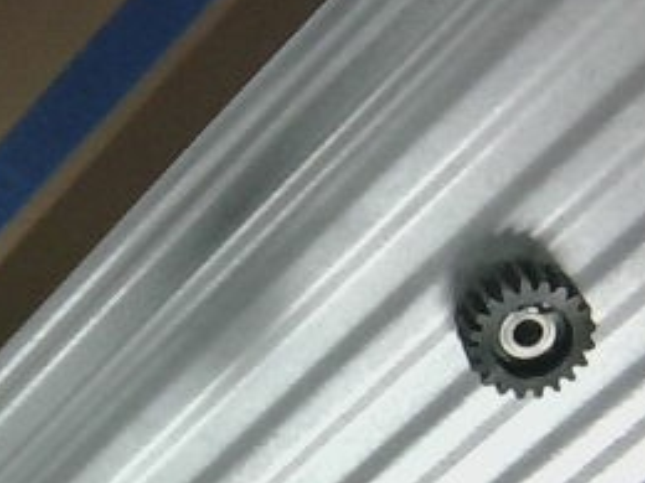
How wide must the gripper open to fit around the bearing gear @ <524, 320>? Tell me briefly. -> Maybe 2.1 centimetres.
